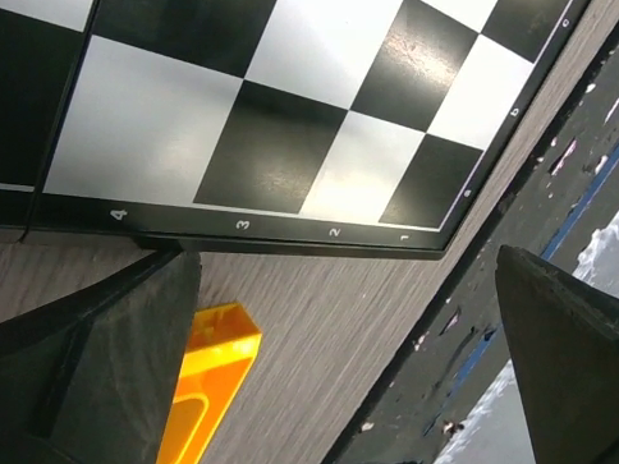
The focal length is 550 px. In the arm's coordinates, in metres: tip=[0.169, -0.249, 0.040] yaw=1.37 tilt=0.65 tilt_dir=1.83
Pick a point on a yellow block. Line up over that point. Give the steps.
Yellow block: pixel (225, 335)
Going straight down, the gripper lands at: (313, 222)
Gap right in the image: about -0.030 m
Gap up in the image: about -0.032 m
Image right, in the arm's axes = (cos(yaw), sin(yaw)) = (cos(1.37), sin(1.37)) = (0.199, 0.980)
Image up, in the arm's axes = (-sin(yaw), cos(yaw)) = (-0.980, 0.199)
Move = gap right * image right + gap up * image up = -0.030 * (0.199, 0.980) + (-0.032) * (-0.980, 0.199) = (0.025, -0.036) m
New position = tip + move = (0.169, -0.249) + (0.025, -0.036) = (0.194, -0.285) m
Length of the move = sqrt(0.025^2 + (-0.036)^2) = 0.044 m
Lined up before moving (within 0.02 m)? 0.044 >= 0.02, so no
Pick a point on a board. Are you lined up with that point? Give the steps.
Board: pixel (214, 61)
Going straight down, the gripper lands at: (313, 222)
Gap right in the image: about -0.023 m
Gap up in the image: about 0.054 m
Image right, in the arm's axes = (cos(yaw), sin(yaw)) = (cos(1.37), sin(1.37)) = (0.199, 0.980)
Image up, in the arm's axes = (-sin(yaw), cos(yaw)) = (-0.980, 0.199)
Move = gap right * image right + gap up * image up = -0.023 * (0.199, 0.980) + 0.054 * (-0.980, 0.199) = (-0.057, -0.012) m
New position = tip + move = (0.169, -0.249) + (-0.057, -0.012) = (0.112, -0.261) m
Length of the move = sqrt((-0.057)^2 + (-0.012)^2) = 0.058 m
Lined up (within 0.02 m)? 0.058 >= 0.02, so no
